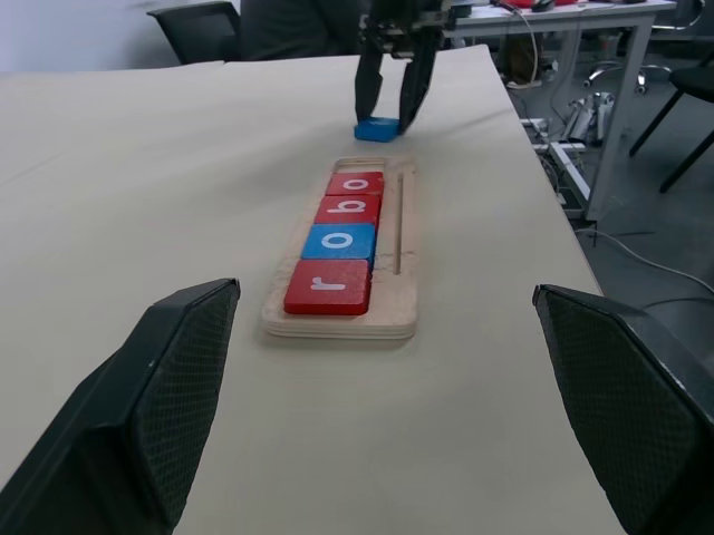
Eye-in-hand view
Input: How far back is the spot at pixel x=418, y=142 relative to the spot at pixel x=272, y=329, as seen by the camera (inches)? Format: JSON
Output: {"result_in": 6}
